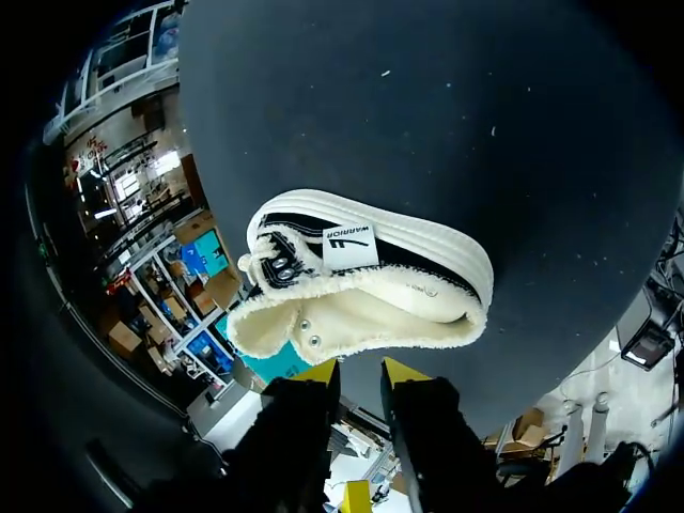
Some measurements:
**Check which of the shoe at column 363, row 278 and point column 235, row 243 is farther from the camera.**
point column 235, row 243

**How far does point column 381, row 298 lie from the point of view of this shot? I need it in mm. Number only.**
199

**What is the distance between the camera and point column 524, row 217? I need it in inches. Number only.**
4.2

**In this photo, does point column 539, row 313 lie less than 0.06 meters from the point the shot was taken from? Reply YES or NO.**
NO

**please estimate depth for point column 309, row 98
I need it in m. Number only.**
0.141

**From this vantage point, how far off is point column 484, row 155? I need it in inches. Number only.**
4.0

